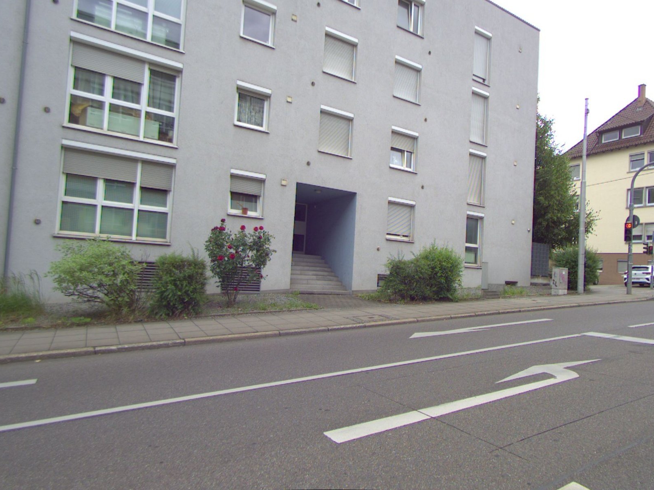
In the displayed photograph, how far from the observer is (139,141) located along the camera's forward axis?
447 inches

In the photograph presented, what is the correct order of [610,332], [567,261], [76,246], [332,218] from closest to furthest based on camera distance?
[610,332] → [76,246] → [332,218] → [567,261]

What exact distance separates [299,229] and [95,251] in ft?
34.0

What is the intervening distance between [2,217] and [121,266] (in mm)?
3598

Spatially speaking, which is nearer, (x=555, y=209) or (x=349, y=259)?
(x=349, y=259)

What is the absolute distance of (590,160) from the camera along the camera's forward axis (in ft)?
120

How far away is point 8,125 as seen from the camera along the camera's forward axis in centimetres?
990

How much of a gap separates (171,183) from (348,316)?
643 centimetres

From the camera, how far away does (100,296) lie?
879 cm

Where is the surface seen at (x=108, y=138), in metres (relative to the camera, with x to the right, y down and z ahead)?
(-5.89, -2.75, 10.97)

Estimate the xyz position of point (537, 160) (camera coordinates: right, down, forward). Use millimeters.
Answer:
(11666, -4497, 22137)

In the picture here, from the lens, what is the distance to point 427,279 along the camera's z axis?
43.7 feet

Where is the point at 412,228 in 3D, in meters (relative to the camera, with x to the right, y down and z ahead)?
(3.49, -0.67, 16.41)

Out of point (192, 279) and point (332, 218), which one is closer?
point (192, 279)

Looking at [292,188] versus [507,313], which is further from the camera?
[292,188]

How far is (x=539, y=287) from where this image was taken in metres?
16.9

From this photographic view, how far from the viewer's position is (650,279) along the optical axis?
94.4 ft

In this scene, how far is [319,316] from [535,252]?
15890mm

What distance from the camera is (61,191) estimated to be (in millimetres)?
10656

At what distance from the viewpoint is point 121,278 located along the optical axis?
29.3ft

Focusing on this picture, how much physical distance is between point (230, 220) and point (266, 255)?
5.24 ft

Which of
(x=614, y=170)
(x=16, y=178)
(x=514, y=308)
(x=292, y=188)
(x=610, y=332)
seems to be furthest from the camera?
(x=614, y=170)

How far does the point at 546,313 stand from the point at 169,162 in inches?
452
